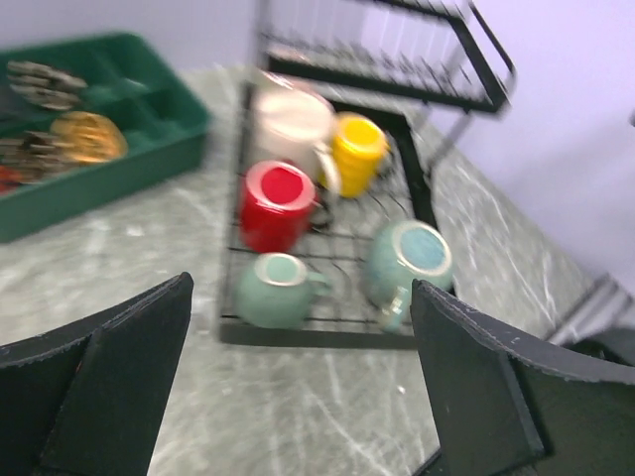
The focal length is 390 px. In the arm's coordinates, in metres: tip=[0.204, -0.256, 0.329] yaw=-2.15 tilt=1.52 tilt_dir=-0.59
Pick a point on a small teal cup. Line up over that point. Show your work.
Small teal cup: at (277, 290)
Spot straight below the gripper: (226, 434)
Offset right in the image: about 0.026 m
Offset up in the image: about 0.125 m
Image right, in the arm's axes = (cos(yaw), sin(yaw)) = (cos(-2.15), sin(-2.15)) = (-0.547, -0.837)
Image up, in the arm's axes = (-sin(yaw), cos(yaw)) = (0.837, -0.547)
Move = offset right * image right + offset up * image up = 0.026 * (-0.547, -0.837) + 0.125 * (0.837, -0.547) = (0.090, -0.090) m
Goal = tip + move = (0.204, -0.256) + (0.090, -0.090) = (0.294, -0.346) m
Distance to move = sqrt(0.090^2 + (-0.090)^2) = 0.127 m
Lined up before the move (within 0.02 m)? 0.127 >= 0.02, so no
